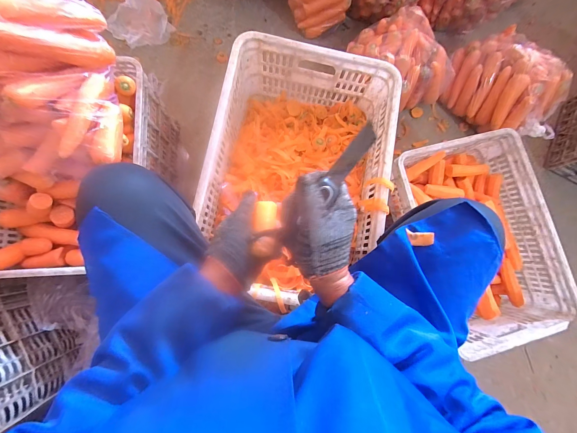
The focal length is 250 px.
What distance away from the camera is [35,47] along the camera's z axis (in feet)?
1.413

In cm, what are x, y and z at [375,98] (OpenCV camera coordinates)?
(25.2, -34.3, 72.7)

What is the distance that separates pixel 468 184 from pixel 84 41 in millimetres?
981

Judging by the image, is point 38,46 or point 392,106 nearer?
point 38,46

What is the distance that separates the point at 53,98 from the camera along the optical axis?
1.572 ft

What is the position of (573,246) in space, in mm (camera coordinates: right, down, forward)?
(1239, 130, 1085)

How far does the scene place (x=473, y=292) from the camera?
36.0 cm

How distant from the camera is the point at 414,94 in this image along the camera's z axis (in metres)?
0.859

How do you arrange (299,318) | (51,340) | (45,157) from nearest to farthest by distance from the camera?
(299,318)
(45,157)
(51,340)

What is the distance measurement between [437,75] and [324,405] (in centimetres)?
99.5

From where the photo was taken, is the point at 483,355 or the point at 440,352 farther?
the point at 483,355

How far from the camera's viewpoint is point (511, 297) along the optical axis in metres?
0.745

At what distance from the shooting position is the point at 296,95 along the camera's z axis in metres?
0.786

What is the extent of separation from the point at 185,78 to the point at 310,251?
0.958 meters

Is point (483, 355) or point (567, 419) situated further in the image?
point (567, 419)

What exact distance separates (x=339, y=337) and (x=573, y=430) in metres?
1.260

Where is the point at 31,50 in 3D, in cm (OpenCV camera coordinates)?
(-44.2, -28.5, 43.0)

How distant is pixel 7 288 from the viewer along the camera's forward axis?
0.623 meters

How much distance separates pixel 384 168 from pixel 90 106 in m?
0.640

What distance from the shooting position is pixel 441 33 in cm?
109.4

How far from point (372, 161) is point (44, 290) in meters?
0.910

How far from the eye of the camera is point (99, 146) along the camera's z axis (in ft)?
1.706

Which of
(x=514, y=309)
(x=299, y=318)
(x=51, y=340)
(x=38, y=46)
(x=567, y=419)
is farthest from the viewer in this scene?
(x=567, y=419)
